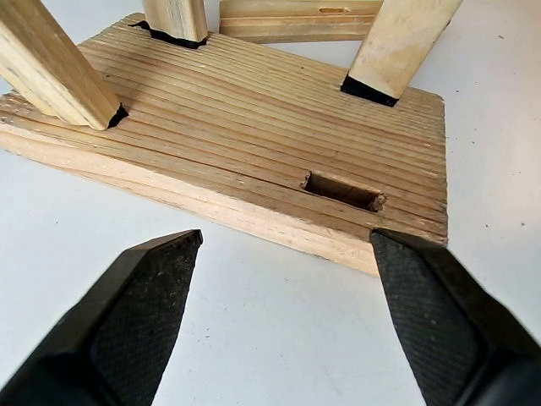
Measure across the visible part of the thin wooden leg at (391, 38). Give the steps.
Physical span ≈ 3.5 cm
Edges: (372, 26), (423, 59)
Span in the image = √((423 − 372)² + (59 − 26)²) = 61 px
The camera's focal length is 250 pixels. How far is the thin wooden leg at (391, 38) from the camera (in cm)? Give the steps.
Distance from the camera = focal length × physical span ÷ span in the image = 250 × 3.5 ÷ 61 = 14.3 cm
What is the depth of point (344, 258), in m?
0.132
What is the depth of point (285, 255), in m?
0.138
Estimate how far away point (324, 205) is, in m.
0.121
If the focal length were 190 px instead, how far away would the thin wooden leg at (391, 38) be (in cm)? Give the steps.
Distance from the camera = focal length × physical span ÷ span in the image = 190 × 3.5 ÷ 61 = 10.9 cm
